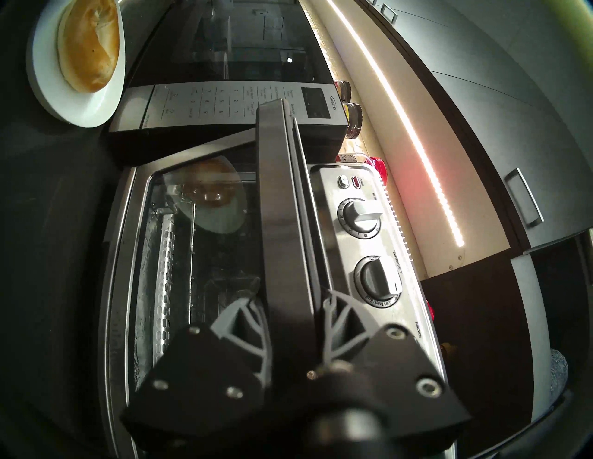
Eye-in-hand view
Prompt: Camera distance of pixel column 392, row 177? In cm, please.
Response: About 76.5 centimetres.

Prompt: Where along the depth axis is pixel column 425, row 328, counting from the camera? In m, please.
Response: Estimated at 0.200 metres.

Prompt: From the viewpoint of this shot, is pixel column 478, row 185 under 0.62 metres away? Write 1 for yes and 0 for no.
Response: 1

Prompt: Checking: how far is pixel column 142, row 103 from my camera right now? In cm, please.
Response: The camera is 24.7 centimetres from pixel column 142, row 103.

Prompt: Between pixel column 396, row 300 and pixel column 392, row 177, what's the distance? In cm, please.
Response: approx 65.8 centimetres

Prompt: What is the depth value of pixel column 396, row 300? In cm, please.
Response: I'd estimate 20.5 centimetres.

